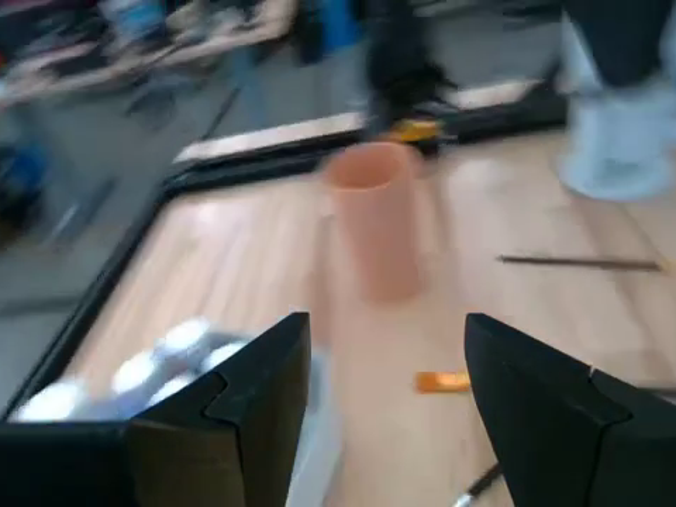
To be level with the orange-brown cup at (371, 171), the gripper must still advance 29.9 cm.
